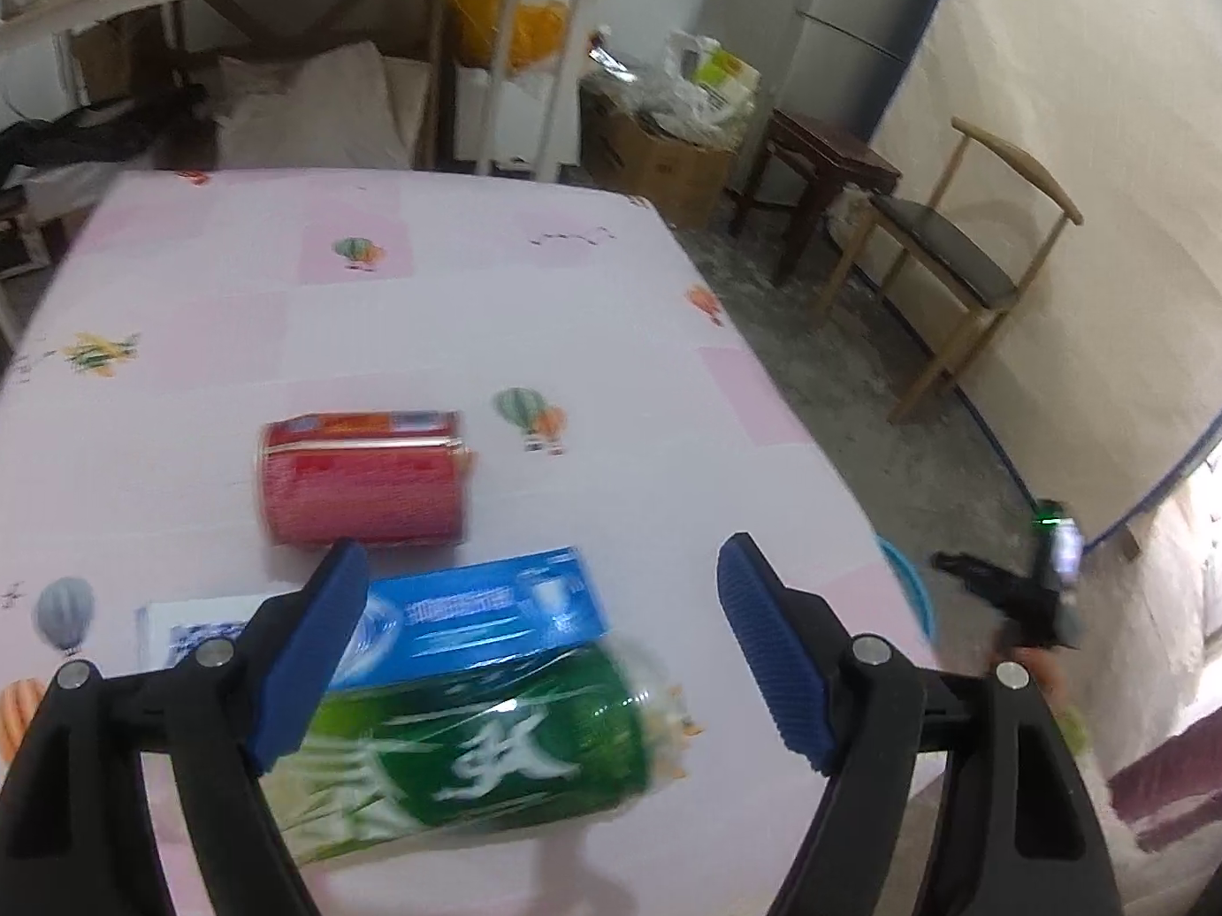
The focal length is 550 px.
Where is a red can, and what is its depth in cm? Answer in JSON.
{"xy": [363, 492], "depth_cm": 21.4}
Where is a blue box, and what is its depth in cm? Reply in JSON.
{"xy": [481, 612], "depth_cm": 21.1}
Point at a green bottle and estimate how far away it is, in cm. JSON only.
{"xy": [472, 753], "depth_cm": 14.7}
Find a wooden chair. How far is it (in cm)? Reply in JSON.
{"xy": [967, 276], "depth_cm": 88.7}
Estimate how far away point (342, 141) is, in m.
1.104
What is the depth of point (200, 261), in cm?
38.1
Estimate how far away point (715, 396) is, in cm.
37.5
